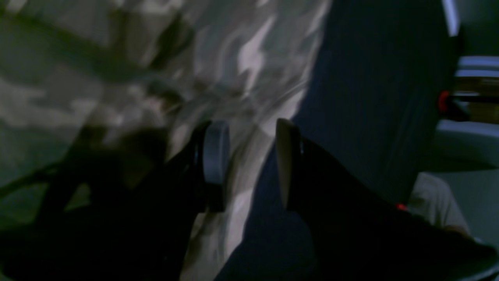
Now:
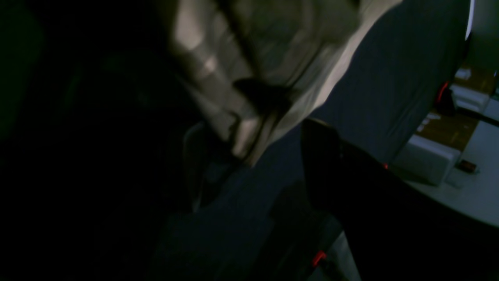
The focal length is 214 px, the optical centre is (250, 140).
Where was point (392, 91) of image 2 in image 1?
[352, 156]
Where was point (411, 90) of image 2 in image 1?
[384, 134]
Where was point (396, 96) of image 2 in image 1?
[362, 155]
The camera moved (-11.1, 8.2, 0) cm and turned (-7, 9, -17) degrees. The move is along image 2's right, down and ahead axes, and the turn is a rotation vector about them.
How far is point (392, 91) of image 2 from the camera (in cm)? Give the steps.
In image 1: (352, 156)
Lens distortion: small
Without the rotation = (352, 156) rotated by (7, -9, 17) degrees = (308, 152)
Disparity in x = 308 - 392 = -84 px
Pixels from centre = 308 - 250 = 58 px
Depth = (focal length · move right - pixels from centre · move ahead) / disparity = (214 · (-11.1) - 58 · 0) / (-84) = (-2375.4 - 0) / (-84) = -2375.4 / (-84) = 28.3 cm
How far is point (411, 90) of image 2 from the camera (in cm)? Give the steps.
In image 1: (384, 134)
Lens distortion: small
Without the rotation = (384, 134) rotated by (7, -9, 17) degrees = (341, 141)
Disparity in x = 341 - 411 = -70 px
Pixels from centre = 341 - 250 = 91 px
Depth = (focal length · move right - pixels from centre · move ahead) / disparity = (214 · (-11.1) - 91 · 0) / (-70) = (-2375.4 - 0) / (-70) = -2375.4 / (-70) = 33.9 cm
